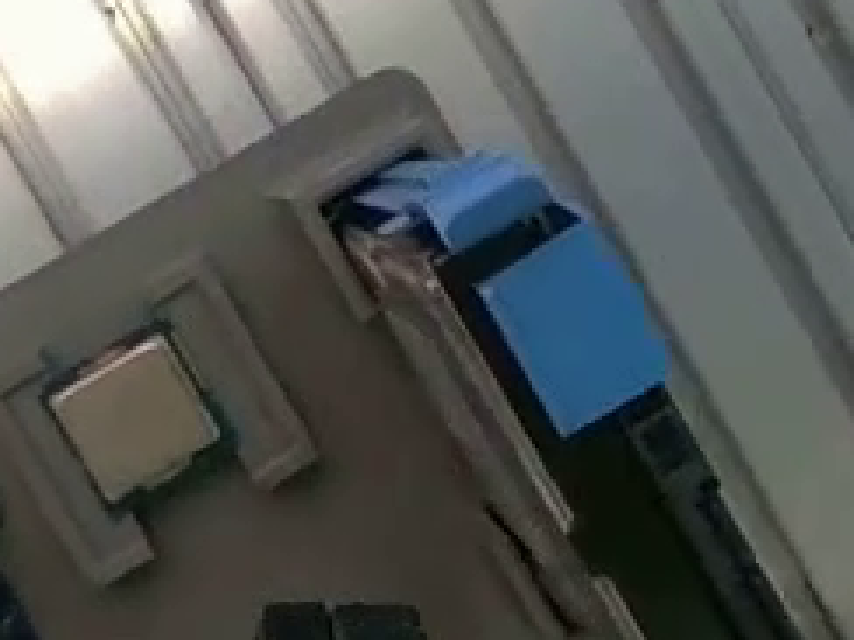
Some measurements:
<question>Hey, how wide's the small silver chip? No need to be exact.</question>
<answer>approx. 3 centimetres</answer>
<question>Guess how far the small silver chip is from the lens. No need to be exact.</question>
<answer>approx. 34 centimetres</answer>
